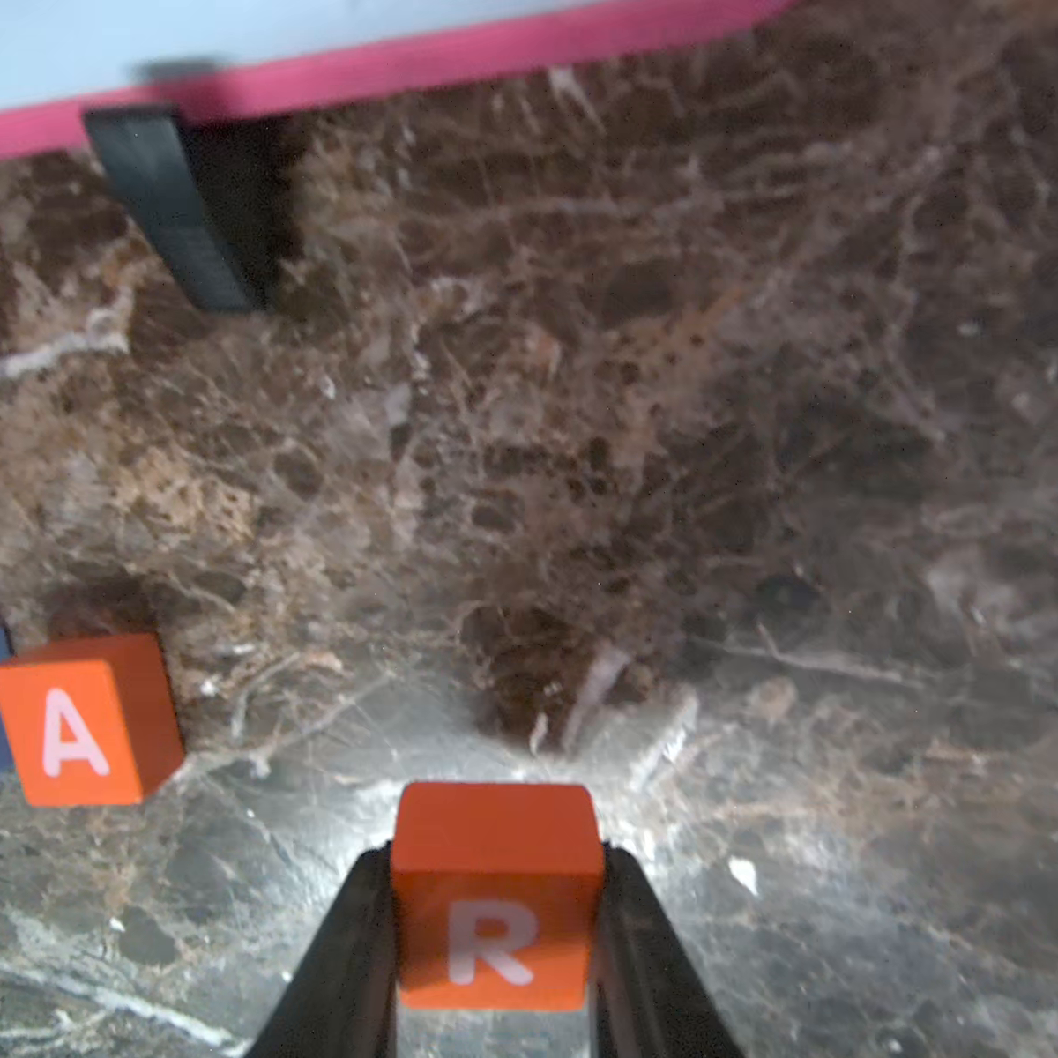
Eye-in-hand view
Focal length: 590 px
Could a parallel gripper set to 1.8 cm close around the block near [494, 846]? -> no
